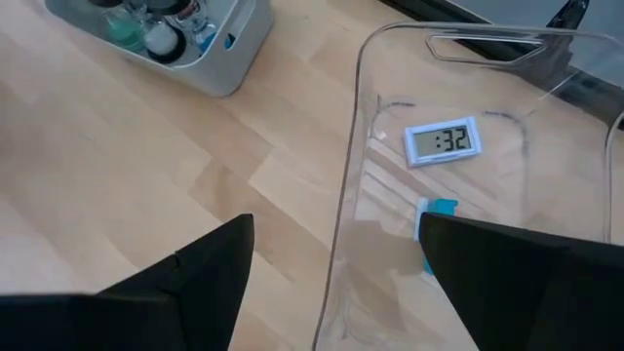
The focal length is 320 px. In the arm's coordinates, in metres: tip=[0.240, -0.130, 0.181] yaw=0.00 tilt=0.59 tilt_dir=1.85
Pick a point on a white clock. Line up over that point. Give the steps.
White clock: pixel (444, 141)
Going straight down, the gripper lands at: (360, 237)
Gap right in the image: about 0.079 m
Gap up in the image: about 0.085 m
Image right, in the arm's axes = (cos(yaw), sin(yaw)) = (cos(0.00), sin(0.00)) = (1.000, 0.000)
Image up, in the arm's axes = (-sin(yaw), cos(yaw)) = (0.000, 1.000)
Move = gap right * image right + gap up * image up = 0.079 * (1.000, 0.000) + 0.085 * (0.000, 1.000) = (0.079, 0.085) m
New position = tip + move = (0.240, -0.130) + (0.079, 0.085) = (0.319, -0.045) m
Length of the move = sqrt(0.079^2 + 0.085^2) = 0.116 m
Lined up before moving (within 0.02 m)? 0.116 >= 0.02, so no
